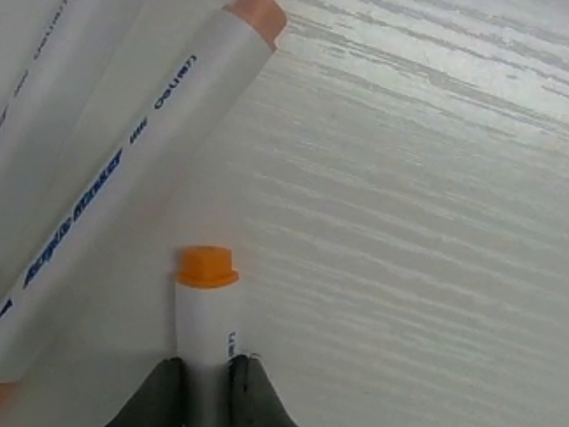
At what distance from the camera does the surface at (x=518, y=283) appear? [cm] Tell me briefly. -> About 14.7 cm from the camera.
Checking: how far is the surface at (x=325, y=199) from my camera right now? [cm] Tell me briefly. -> About 14.1 cm.
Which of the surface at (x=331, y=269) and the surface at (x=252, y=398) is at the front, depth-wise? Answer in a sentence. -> The nearer one is the surface at (x=252, y=398).
